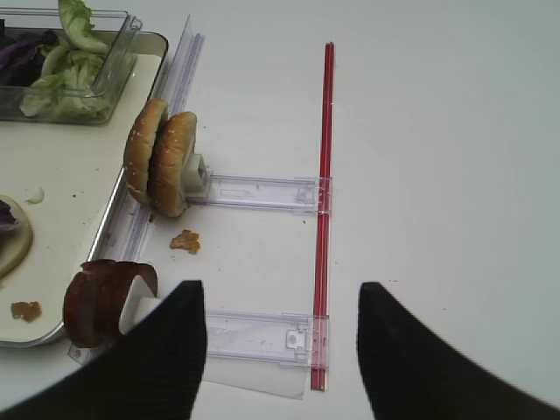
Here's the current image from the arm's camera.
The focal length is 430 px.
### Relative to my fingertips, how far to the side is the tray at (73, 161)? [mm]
Taken left-right from the claw, the tray at (73, 161) is located 177 mm to the left.

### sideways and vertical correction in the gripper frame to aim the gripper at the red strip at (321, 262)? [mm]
The in-plane displacement from the gripper axis to the red strip at (321, 262) amounts to 31 mm to the right and 95 mm down.

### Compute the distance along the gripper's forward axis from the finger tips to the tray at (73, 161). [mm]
Looking down the gripper's axis, the fingertips are behind the tray at (73, 161) by 249 mm.

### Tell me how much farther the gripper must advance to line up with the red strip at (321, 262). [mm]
The axial distance from the jaws to the red strip at (321, 262) is 174 mm.

